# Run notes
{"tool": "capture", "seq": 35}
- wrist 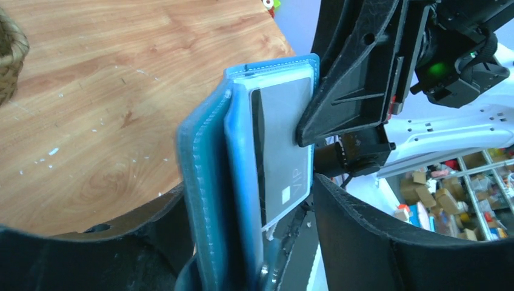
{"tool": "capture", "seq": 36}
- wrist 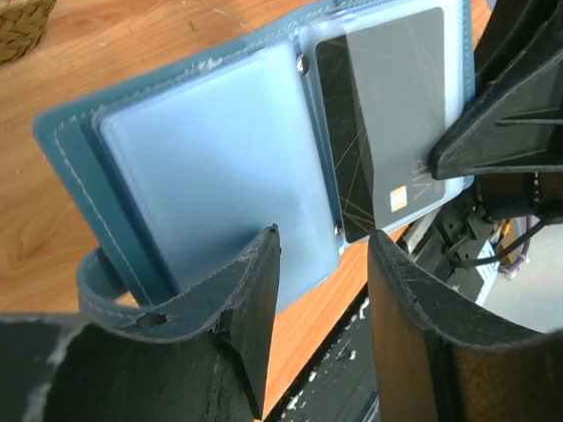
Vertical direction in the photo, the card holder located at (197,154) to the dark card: up.
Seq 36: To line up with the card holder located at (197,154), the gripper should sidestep left.
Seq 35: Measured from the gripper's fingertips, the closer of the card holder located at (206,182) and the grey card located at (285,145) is the grey card.
